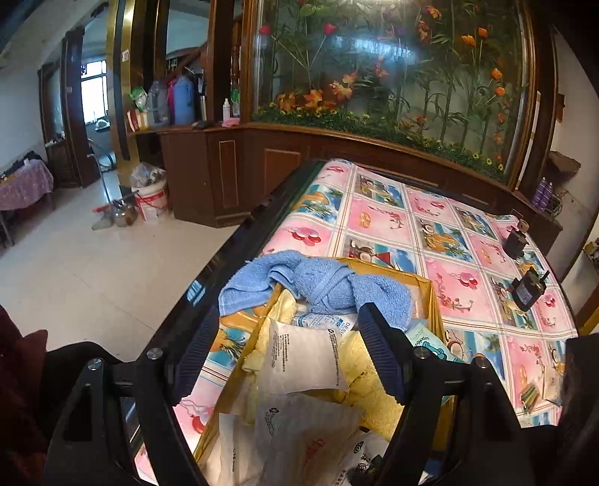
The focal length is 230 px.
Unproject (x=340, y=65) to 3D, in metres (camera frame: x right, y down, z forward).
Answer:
(0.291, -1.005, 0.974)

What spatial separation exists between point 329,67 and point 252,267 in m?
1.296

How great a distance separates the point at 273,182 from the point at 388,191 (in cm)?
103.6

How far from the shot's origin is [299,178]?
0.549 m

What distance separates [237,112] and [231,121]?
0.076 metres

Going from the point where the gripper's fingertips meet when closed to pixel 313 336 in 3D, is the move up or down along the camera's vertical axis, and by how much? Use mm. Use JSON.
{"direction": "down", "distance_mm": 42}

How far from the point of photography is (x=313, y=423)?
112mm

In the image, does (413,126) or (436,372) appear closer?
(436,372)

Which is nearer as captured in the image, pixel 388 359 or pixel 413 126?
pixel 388 359

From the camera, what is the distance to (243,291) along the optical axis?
0.863 feet

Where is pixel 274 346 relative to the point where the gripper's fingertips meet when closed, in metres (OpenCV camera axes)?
(-0.010, 0.043, 0.035)

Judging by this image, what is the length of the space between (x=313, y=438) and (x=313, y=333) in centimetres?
9.2

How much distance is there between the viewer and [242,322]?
0.789 feet

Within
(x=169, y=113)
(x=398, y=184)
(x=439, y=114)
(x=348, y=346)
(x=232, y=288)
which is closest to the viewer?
(x=348, y=346)

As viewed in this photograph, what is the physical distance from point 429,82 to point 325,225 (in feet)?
4.146

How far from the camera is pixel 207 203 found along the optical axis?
5.005ft

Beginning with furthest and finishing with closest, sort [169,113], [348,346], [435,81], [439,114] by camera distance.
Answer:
1. [169,113]
2. [439,114]
3. [435,81]
4. [348,346]

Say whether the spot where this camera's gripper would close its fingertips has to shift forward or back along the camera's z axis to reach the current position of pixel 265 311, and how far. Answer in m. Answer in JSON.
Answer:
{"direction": "forward", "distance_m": 0.086}

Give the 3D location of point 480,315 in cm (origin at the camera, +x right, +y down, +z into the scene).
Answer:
(29.6, 10.8, 25.0)

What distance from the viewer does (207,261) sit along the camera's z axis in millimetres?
1379

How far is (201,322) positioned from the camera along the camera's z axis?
0.281 ft

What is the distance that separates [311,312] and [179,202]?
5.482 ft

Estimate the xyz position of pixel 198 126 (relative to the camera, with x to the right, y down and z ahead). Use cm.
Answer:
(-55.5, -74.2, 122.9)

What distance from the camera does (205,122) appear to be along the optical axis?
1276mm

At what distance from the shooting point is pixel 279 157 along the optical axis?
1358mm

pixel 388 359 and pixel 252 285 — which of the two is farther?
pixel 252 285

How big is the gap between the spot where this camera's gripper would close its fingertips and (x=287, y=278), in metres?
0.112
